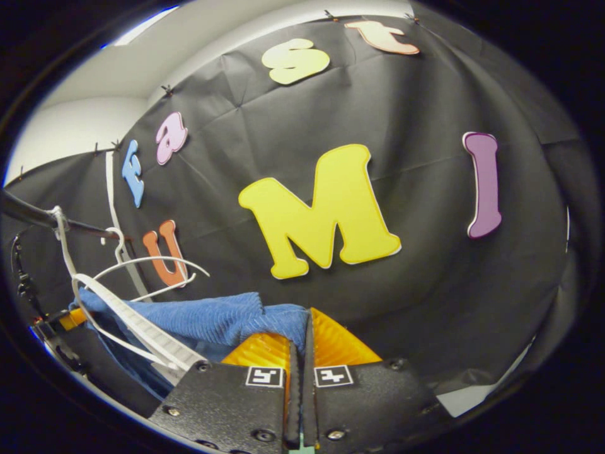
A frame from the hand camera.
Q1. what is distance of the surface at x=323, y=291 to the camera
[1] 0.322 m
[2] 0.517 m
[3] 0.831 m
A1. [2]

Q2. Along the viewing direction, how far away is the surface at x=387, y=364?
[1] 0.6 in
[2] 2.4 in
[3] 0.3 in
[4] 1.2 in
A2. [2]

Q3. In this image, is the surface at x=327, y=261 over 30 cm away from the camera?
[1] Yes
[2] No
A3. [1]

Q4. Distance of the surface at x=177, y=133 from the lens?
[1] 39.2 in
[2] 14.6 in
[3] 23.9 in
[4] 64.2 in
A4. [3]

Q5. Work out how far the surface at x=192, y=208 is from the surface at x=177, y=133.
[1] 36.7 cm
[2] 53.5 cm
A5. [1]

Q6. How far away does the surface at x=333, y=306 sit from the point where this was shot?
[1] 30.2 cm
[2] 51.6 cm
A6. [2]

